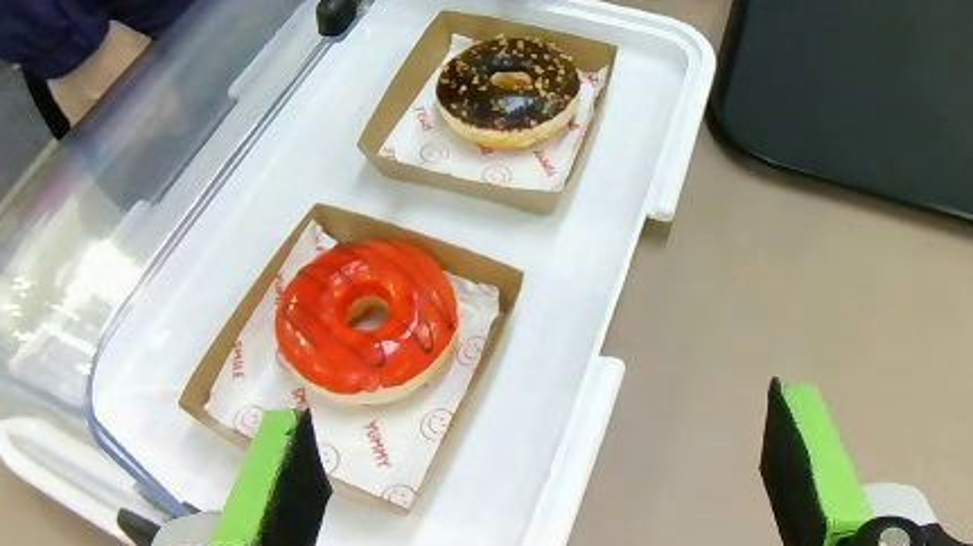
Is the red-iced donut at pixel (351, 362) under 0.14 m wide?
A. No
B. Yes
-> B.
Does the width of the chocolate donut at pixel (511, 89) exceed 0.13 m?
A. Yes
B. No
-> B.
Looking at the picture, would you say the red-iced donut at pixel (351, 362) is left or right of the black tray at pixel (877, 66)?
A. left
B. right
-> A.
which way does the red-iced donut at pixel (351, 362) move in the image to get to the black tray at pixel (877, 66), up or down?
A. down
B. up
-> B.
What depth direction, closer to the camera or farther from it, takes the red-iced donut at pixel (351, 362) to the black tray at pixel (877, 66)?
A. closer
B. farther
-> B.
